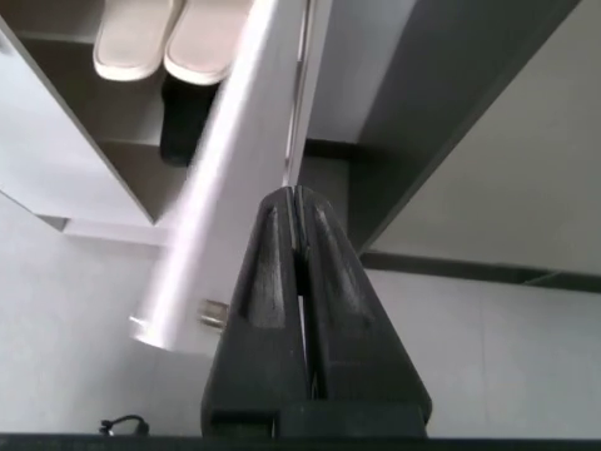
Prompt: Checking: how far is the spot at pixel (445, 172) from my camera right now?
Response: 53.8 cm.

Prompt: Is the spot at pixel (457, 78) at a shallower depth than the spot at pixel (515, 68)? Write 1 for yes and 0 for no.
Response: 0

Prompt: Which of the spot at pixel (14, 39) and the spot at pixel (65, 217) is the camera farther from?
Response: The spot at pixel (65, 217).

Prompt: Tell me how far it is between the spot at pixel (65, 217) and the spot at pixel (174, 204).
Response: 30.7 cm.

